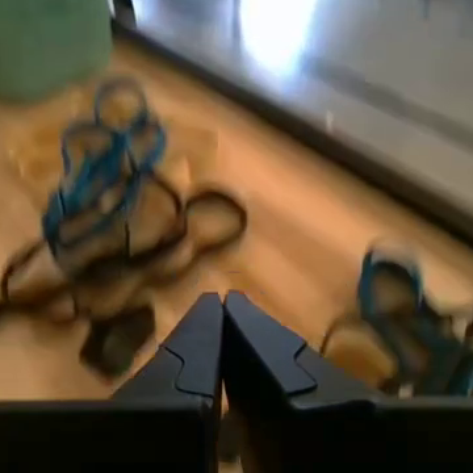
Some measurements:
1. How far must the fingertips go to be at the teal basket at (32,44)?
406 mm
